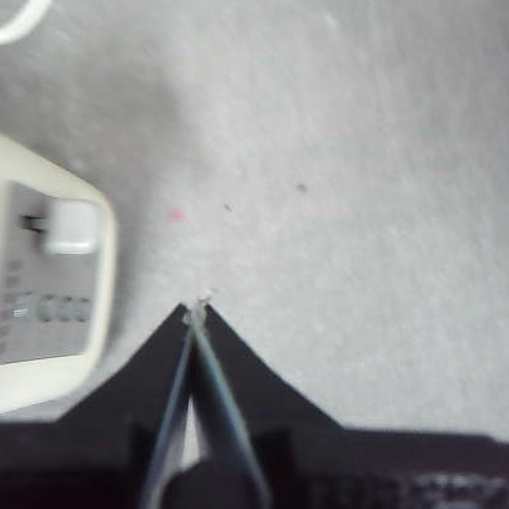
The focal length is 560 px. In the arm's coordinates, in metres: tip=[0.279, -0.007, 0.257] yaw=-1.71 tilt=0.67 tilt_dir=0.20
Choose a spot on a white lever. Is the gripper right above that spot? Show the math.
White lever: pixel (69, 228)
Where the gripper would land: (297, 341)
Error right in the picture ≈ -0.093 m
Error up in the picture ≈ 0.047 m
Picture right, in the arm's axes = (cos(yaw), sin(yaw)) = (cos(-1.71), sin(-1.71)) = (-0.139, -0.990)
Picture up, in the arm's axes = (-sin(yaw), cos(yaw)) = (0.990, -0.139)
Move = error right × picture right + error up × picture up = -0.093 × (-0.139, -0.990) + 0.047 × (0.990, -0.139) = (0.059, 0.086) m
New position = tip + move = (0.279, -0.007) + (0.059, 0.086) = (0.338, 0.079) m
Distance to move = √(0.059² + 0.086²) = 0.104 m
Lined up (within 0.02 m)? 0.104 ≥ 0.02, so no
